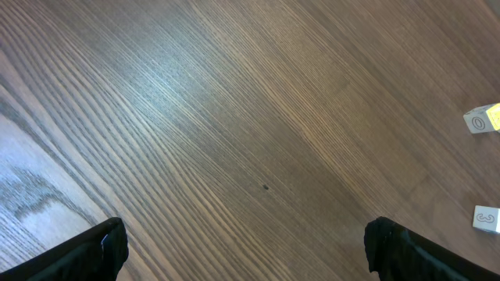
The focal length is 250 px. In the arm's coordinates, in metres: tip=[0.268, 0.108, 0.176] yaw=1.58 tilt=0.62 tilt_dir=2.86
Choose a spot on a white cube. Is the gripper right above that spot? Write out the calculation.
White cube: at (485, 222)
Going straight down, the gripper lands at: (215, 193)
Error right in the image ≈ 0.355 m
Error up in the image ≈ -0.039 m
Image right, in the arm's axes = (cos(yaw), sin(yaw)) = (cos(1.58), sin(1.58)) = (-0.009, 1.000)
Image up, in the arm's axes = (-sin(yaw), cos(yaw)) = (-1.000, -0.009)
Move = error right · image right + error up · image up = 0.355 · (-0.009, 1.000) + (-0.039) · (-1.000, -0.009) = (0.036, 0.355) m
Goal = tip + move = (0.268, 0.108) + (0.036, 0.355) = (0.304, 0.463) m
Length of the move = √(0.036² + 0.355²) = 0.357 m
Lined up (within 0.02 m)? 0.357 ≥ 0.02, so no
